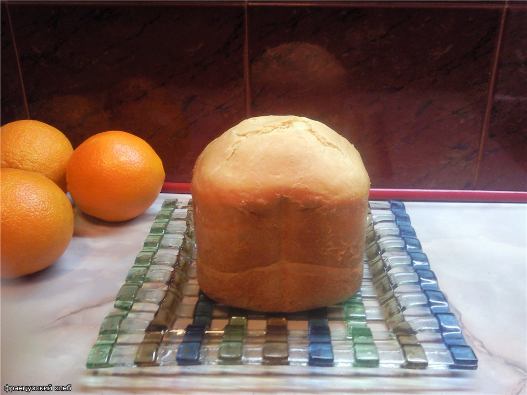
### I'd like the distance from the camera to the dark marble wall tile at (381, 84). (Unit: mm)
I'd estimate 698mm.

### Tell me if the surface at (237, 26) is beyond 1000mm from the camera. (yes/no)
No.

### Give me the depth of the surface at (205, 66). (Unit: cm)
It's about 70.1cm away.

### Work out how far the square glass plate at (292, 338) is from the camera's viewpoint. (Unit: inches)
That's 20.4in.

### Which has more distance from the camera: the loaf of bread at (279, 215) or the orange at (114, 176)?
Looks like the orange.

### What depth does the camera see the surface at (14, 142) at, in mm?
Looks like 646mm.

